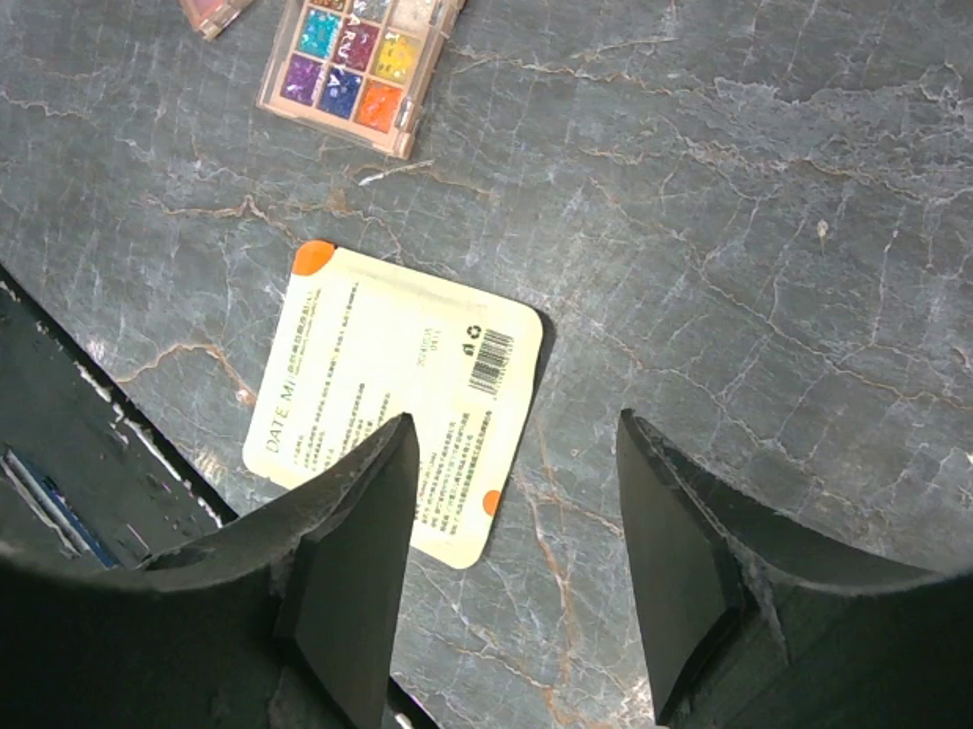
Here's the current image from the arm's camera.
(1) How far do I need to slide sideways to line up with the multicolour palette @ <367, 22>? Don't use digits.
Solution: left fifty-nine millimetres
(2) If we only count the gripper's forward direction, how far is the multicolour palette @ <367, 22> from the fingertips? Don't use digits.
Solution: one hundred eighty-five millimetres
